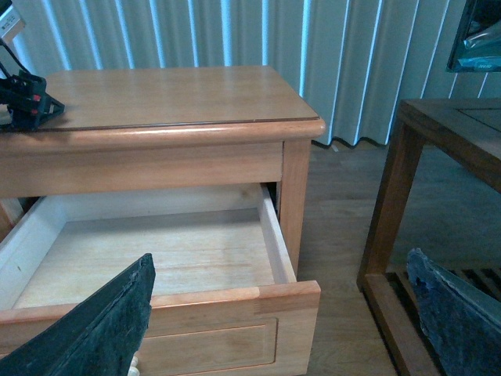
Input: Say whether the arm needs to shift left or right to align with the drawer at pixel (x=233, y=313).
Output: That's left.
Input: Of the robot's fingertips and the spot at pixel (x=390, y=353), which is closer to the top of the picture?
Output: The robot's fingertips are nearer the top of the picture than the spot at pixel (x=390, y=353).
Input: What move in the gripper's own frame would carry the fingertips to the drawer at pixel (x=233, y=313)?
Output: Shift 2.4 centimeters to the left, 16.1 centimeters down and 10.8 centimeters forward.
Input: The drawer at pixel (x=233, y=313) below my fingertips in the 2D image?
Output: Yes.
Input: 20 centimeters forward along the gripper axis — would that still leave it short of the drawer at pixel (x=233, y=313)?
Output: No
